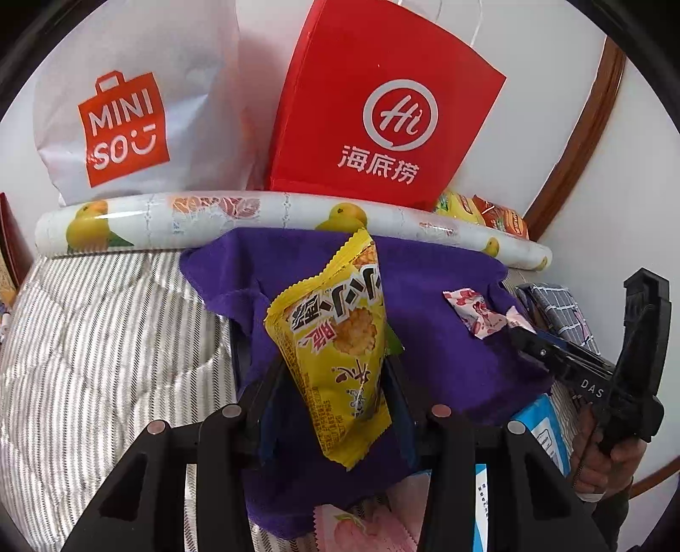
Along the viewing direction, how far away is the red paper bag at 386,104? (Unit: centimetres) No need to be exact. Roughly 20cm.
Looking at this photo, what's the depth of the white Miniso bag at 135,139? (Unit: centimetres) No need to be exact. Roughly 14cm.
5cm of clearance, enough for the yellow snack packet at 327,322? Yes.
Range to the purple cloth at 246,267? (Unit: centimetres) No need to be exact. Roughly 20cm.
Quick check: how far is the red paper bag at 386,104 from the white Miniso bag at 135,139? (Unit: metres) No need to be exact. Roughly 0.23m.
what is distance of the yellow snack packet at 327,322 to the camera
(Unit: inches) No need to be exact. Roughly 4in.
